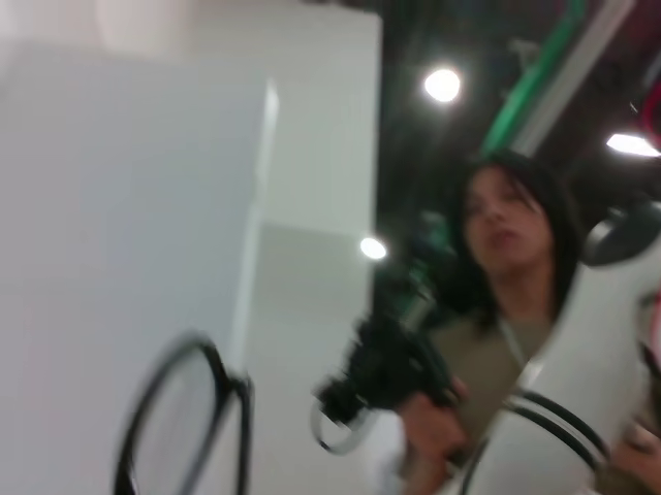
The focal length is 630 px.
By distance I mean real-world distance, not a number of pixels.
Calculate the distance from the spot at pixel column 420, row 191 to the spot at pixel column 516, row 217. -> 3.220 meters
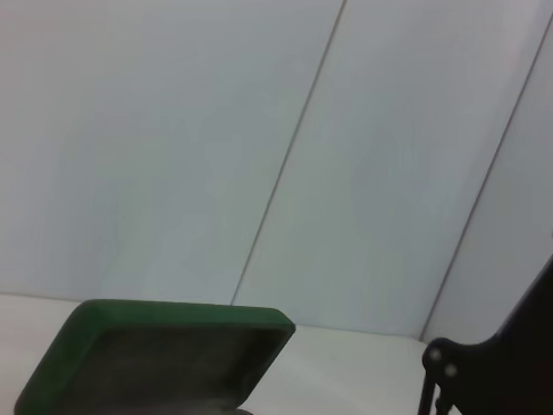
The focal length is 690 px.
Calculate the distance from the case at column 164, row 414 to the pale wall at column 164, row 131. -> 0.260 meters
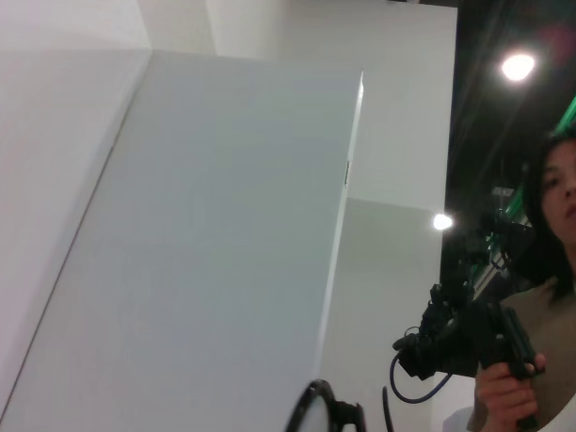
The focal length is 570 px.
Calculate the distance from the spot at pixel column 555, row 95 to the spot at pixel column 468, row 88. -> 0.517 meters
